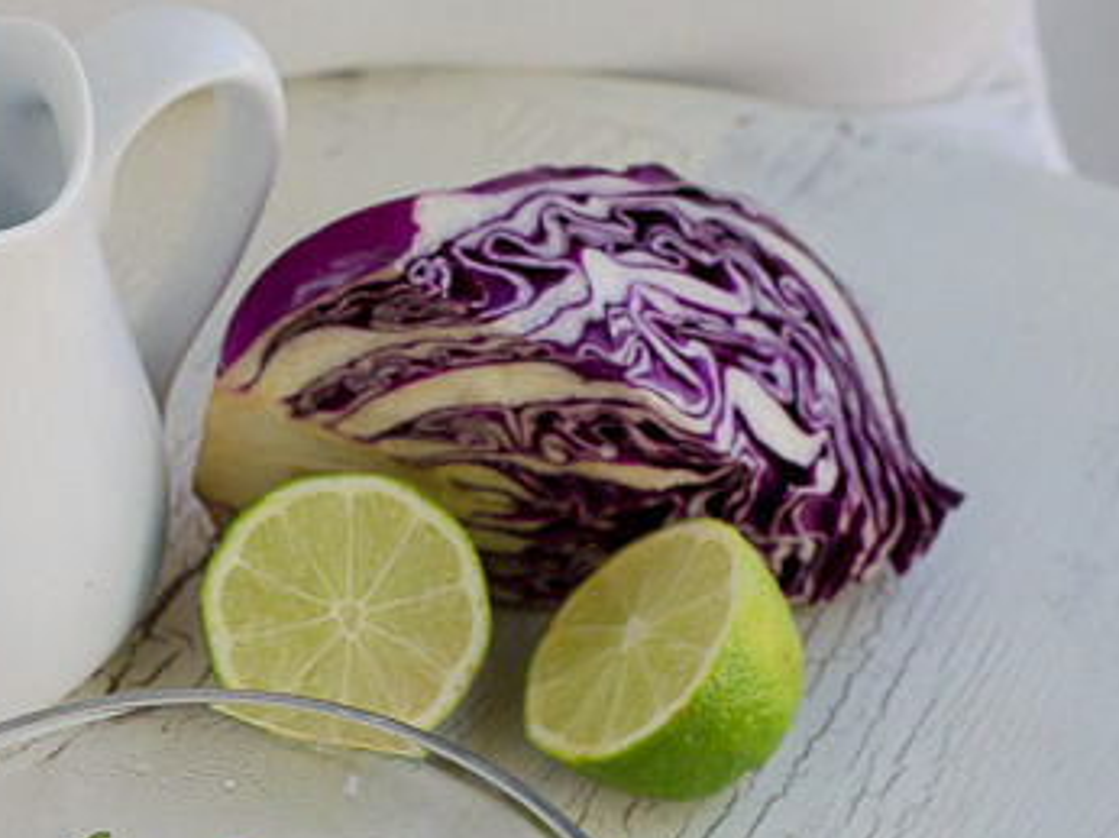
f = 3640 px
- i need the depth for the lime wedge @ (347,603)
A) 2.69 m B) 0.66 m C) 1.33 m
- B) 0.66 m
- depth from camera for the red cabbage half @ (577,380)
A) 0.66 m B) 0.38 m
- A) 0.66 m
- How far does the camera sit from the spot at pixel (92,800)?
A) 0.61 m B) 1.23 m C) 2.46 m D) 0.31 m
- A) 0.61 m
